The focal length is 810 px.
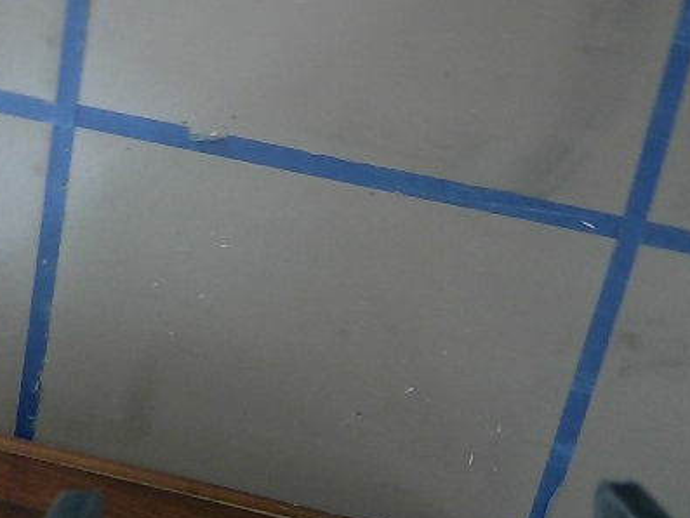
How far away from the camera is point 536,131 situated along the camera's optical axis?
330 millimetres

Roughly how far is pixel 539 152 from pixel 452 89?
0.143 ft

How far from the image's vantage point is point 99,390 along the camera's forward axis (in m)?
0.367

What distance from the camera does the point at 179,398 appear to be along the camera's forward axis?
36.7 centimetres

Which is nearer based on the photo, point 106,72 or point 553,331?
point 106,72

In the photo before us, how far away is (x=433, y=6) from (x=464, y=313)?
12.9cm

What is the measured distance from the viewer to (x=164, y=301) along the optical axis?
1.162 ft

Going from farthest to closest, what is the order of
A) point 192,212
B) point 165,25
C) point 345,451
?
1. point 345,451
2. point 192,212
3. point 165,25

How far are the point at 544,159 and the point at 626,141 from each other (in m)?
0.032

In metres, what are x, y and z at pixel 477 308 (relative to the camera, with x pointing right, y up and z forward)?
(0.056, -0.021, 0.351)

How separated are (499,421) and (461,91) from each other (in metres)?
0.146

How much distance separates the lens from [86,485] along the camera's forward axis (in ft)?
1.151

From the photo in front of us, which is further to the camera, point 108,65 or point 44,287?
point 44,287

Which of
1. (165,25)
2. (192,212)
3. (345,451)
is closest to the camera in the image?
(165,25)

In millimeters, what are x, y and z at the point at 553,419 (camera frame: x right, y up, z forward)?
(90, -70, 365)

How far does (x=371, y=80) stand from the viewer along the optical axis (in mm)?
325

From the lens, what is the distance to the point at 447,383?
14.22 inches

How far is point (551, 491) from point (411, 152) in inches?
6.53

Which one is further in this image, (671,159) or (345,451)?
(345,451)

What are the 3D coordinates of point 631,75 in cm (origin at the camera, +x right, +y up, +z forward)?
(11.2, 7.2, 32.3)

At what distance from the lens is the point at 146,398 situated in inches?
14.49

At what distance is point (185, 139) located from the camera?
1.093 ft

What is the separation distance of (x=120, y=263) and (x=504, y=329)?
0.169 meters
